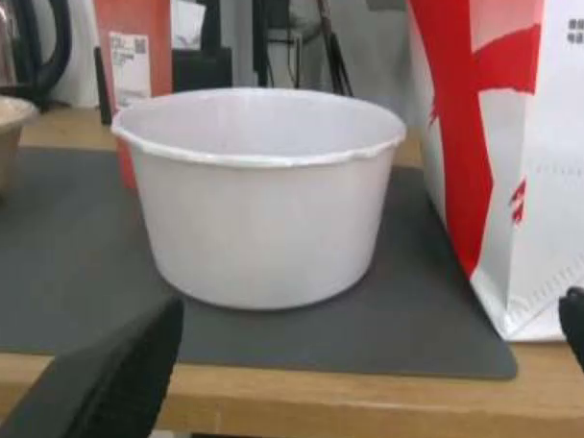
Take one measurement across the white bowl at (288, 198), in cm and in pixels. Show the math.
Actual size ~ 18.2 cm
Edges: (139, 198), (385, 198)
Size in pixels = 385 - 139 = 246 px
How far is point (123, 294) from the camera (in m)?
0.348
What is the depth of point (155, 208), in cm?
33.0
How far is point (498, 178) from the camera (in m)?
0.322
